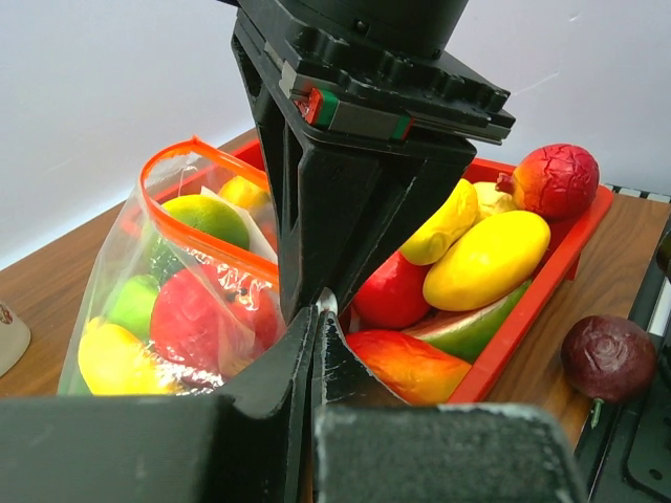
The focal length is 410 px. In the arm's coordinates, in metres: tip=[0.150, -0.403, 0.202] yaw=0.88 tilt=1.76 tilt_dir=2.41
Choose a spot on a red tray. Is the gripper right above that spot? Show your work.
Red tray: at (571, 235)
Where the gripper would land: (319, 322)
Gap right in the picture: about 0.174 m
Gap up in the picture: about 0.158 m
Picture right, in the arm's axes = (cos(yaw), sin(yaw)) = (cos(0.88), sin(0.88)) = (0.637, 0.771)
Picture up, in the arm's axes = (-sin(yaw), cos(yaw)) = (-0.771, 0.637)
Move = gap right * picture right + gap up * picture up = 0.174 * (0.637, 0.771) + 0.158 * (-0.771, 0.637) = (-0.011, 0.235) m
Goal = tip + move = (0.150, -0.403) + (-0.011, 0.235) = (0.139, -0.168) m
Length of the move = sqrt((-0.011)^2 + 0.235^2) = 0.235 m
Lined up (within 0.02 m)? 0.235 >= 0.02, so no
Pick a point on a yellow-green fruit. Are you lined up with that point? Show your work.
Yellow-green fruit: at (497, 256)
Where the gripper would land: (319, 322)
Gap right in the picture: about 0.110 m
Gap up in the picture: about 0.139 m
Picture right, in the arm's axes = (cos(yaw), sin(yaw)) = (cos(0.88), sin(0.88)) = (0.637, 0.771)
Picture up, in the arm's axes = (-sin(yaw), cos(yaw)) = (-0.771, 0.637)
Move = gap right * picture right + gap up * picture up = 0.110 * (0.637, 0.771) + 0.139 * (-0.771, 0.637) = (-0.037, 0.173) m
Goal = tip + move = (0.150, -0.403) + (-0.037, 0.173) = (0.113, -0.230) m
Length of the move = sqrt((-0.037)^2 + 0.173^2) = 0.177 m
Lined up (within 0.02 m)? 0.177 >= 0.02, so no
